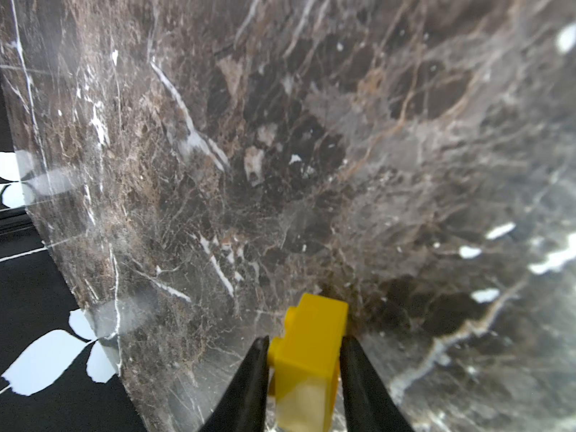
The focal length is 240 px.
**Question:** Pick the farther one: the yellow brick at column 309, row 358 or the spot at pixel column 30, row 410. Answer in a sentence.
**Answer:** Of the yellow brick at column 309, row 358 and the spot at pixel column 30, row 410, the one with the larger depth is the spot at pixel column 30, row 410.

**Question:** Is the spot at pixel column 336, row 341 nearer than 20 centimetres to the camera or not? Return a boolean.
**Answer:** True

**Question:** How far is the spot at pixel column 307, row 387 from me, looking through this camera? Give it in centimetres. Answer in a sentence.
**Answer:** Relative to the camera, the spot at pixel column 307, row 387 sits at a depth of 8.1 centimetres.

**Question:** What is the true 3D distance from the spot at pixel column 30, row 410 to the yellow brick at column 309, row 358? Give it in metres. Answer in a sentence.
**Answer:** The spot at pixel column 30, row 410 and the yellow brick at column 309, row 358 sit about 0.551 metres from each other.

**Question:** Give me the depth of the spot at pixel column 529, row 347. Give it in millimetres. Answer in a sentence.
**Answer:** The camera is separated from the spot at pixel column 529, row 347 by 66 millimetres.

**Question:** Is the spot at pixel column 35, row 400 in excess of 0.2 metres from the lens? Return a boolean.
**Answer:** True

